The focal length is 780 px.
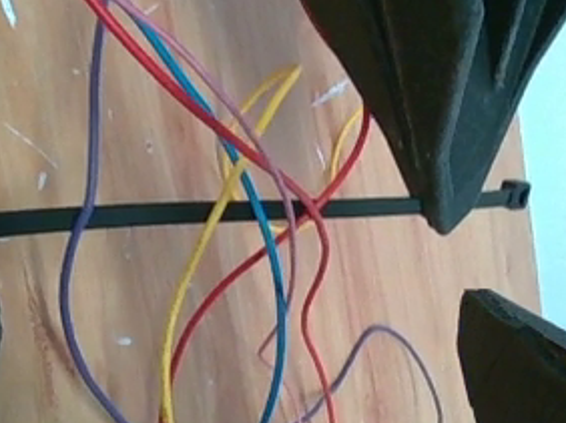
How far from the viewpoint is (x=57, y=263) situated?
0.562ft

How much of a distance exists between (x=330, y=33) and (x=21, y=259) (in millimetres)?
84

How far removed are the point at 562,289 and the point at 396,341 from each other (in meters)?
0.338

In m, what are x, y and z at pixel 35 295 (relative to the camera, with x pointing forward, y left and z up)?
(0.165, 0.053, -0.018)

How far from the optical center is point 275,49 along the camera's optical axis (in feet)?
0.879

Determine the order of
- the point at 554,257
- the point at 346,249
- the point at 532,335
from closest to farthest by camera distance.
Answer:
the point at 532,335 < the point at 346,249 < the point at 554,257

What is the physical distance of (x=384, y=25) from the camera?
0.540 feet

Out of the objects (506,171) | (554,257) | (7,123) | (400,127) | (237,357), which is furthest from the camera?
(554,257)

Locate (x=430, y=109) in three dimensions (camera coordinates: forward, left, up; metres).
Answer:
(0.166, -0.031, 0.022)

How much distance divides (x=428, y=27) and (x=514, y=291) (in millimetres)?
432

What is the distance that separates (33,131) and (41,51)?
1.9cm

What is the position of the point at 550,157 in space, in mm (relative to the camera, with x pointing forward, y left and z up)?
(618, -206, 42)

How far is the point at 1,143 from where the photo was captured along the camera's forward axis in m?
0.159

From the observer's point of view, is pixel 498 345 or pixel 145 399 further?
pixel 145 399

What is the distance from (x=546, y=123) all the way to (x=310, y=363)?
407 millimetres

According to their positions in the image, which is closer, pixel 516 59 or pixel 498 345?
pixel 498 345

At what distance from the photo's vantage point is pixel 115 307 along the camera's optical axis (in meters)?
0.188

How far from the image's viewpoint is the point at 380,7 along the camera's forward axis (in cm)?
16.2

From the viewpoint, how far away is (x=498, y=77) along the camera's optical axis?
180 millimetres

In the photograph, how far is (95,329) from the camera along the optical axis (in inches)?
7.11

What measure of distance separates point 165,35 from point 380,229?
0.159 meters

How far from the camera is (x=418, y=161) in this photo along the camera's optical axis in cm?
18.3

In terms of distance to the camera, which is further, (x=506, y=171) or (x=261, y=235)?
(x=506, y=171)
